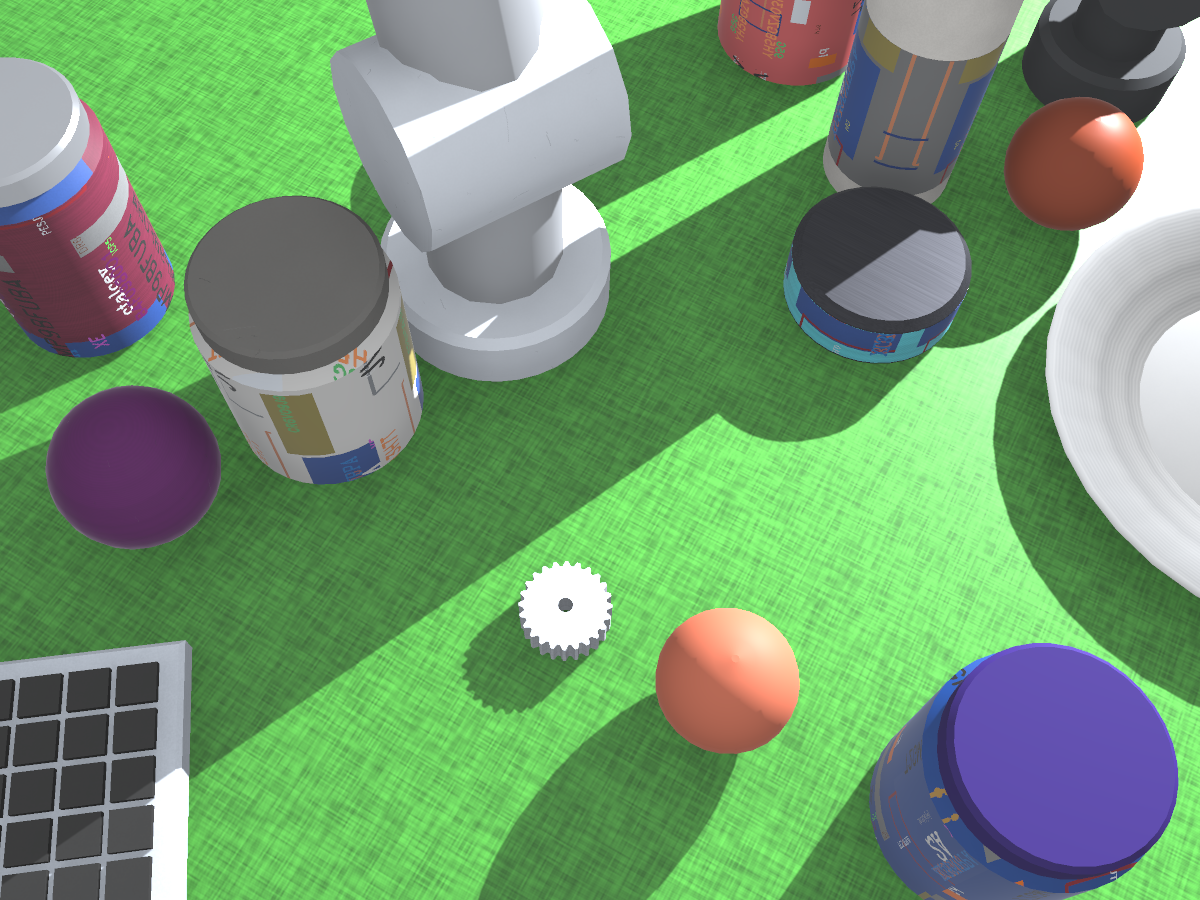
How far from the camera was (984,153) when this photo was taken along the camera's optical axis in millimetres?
634

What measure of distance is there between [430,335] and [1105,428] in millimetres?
311

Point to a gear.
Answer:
(571, 624)

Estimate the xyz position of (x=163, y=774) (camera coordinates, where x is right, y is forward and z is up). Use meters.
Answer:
(-0.170, 0.465, -0.127)

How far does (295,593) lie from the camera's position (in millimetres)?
514

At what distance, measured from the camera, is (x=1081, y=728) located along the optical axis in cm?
38.5

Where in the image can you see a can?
(876, 274)

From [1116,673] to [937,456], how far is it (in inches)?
6.79

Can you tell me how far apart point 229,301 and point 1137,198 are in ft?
1.511

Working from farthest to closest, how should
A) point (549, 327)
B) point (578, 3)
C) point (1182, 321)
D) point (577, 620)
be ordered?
1. point (1182, 321)
2. point (549, 327)
3. point (577, 620)
4. point (578, 3)

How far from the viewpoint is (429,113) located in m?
0.430

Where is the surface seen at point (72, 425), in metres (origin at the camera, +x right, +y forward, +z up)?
(-0.211, 0.476, 0.010)

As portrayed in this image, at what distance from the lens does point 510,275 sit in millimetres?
526

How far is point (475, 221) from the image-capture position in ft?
1.527

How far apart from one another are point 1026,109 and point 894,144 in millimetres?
127

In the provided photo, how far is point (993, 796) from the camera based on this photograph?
0.375 m

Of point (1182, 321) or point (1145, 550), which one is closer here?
point (1145, 550)

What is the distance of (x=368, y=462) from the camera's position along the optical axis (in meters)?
0.526

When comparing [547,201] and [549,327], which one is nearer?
[547,201]
